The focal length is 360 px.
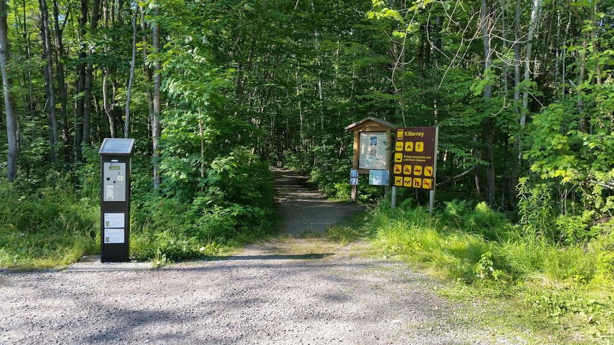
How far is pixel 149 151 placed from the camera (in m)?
10.1

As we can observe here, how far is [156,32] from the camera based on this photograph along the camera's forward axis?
26.9 feet

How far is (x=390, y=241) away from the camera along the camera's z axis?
653 centimetres

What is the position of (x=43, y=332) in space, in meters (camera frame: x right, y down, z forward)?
(-2.36, 1.43, 3.25)

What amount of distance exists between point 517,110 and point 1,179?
13442mm

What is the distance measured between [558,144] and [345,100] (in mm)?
10674

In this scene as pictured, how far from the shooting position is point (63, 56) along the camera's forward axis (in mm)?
12070

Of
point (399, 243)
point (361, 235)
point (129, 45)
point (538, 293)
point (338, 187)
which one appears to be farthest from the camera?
point (338, 187)

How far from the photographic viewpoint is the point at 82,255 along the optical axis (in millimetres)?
5609

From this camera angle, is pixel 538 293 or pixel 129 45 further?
pixel 129 45

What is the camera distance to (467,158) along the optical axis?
9820 millimetres

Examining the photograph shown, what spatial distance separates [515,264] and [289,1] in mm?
9509

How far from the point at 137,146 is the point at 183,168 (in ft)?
8.19

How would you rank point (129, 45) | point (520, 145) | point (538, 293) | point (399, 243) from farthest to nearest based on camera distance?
point (129, 45) > point (520, 145) > point (399, 243) > point (538, 293)

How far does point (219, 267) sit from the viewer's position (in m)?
5.30

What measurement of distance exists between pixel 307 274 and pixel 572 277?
3396 mm

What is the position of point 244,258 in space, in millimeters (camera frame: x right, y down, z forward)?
(-993, 1377, 5820)

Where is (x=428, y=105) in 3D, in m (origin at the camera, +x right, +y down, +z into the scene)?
(3.79, -2.11, 11.35)

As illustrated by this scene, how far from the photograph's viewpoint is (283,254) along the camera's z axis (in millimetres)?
6109

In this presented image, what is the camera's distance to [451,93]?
10250 mm

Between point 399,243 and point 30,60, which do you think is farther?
point 30,60

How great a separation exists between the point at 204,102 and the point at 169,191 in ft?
6.37

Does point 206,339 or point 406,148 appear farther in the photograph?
point 406,148
